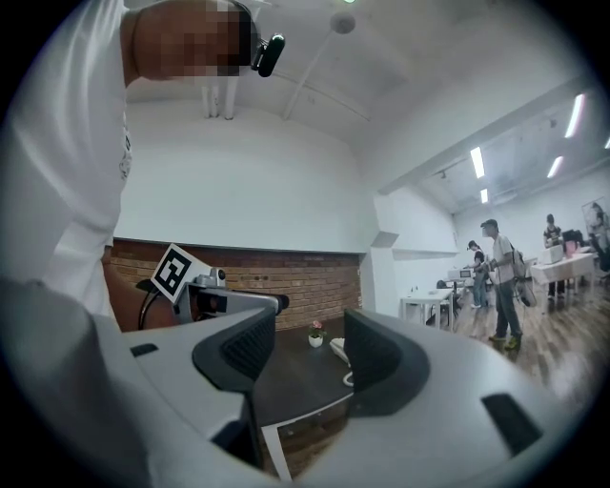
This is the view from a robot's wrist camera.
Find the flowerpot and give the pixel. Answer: (315, 334)
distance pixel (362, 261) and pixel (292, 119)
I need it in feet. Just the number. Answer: 6.5
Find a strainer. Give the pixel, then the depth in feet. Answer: not found
